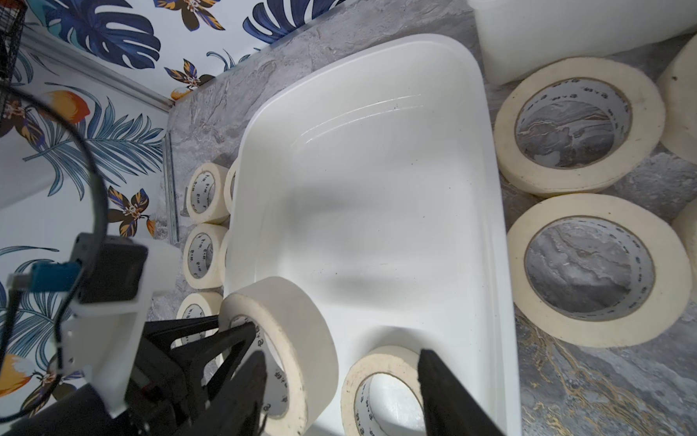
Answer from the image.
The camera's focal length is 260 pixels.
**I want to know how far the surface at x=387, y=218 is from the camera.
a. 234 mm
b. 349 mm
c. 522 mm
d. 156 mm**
b

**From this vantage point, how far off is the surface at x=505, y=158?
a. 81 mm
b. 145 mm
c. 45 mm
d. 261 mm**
d

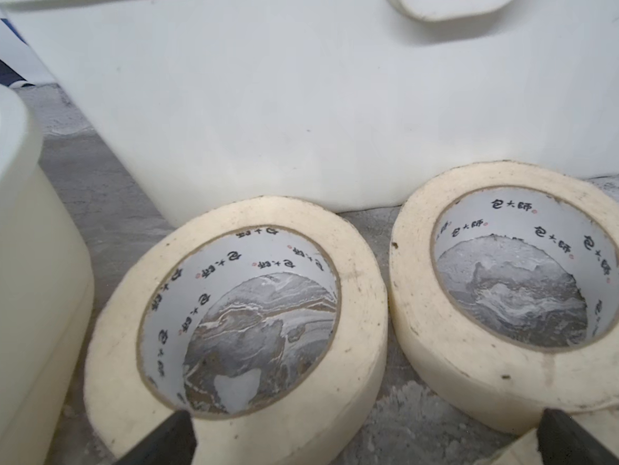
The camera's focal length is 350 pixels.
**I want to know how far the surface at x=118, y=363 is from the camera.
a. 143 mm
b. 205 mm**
a

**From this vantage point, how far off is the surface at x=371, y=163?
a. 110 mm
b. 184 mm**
b

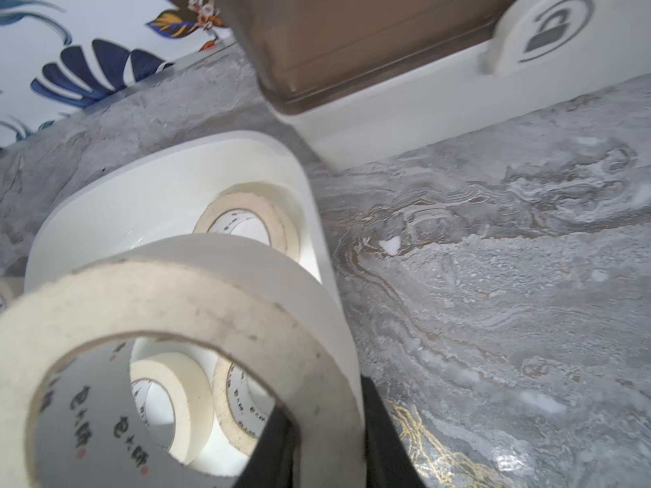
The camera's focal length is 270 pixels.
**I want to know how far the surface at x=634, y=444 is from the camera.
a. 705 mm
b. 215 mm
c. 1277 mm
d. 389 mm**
b

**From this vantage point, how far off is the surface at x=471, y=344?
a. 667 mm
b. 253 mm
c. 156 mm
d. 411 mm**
b

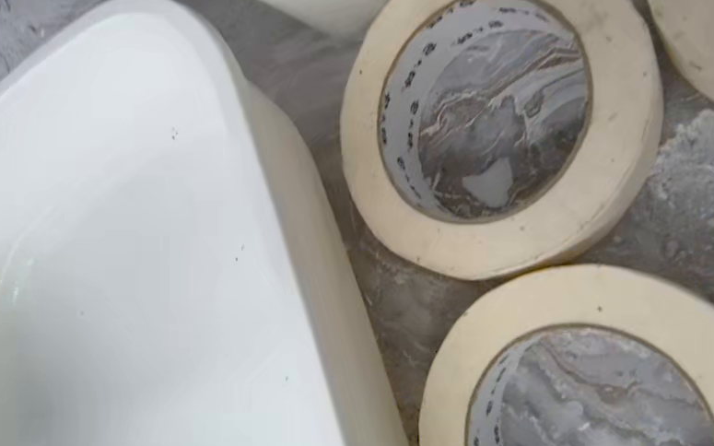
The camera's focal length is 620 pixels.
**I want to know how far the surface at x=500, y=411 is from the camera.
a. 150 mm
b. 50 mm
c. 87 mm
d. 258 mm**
d

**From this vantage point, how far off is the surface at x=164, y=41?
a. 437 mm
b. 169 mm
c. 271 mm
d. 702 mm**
c

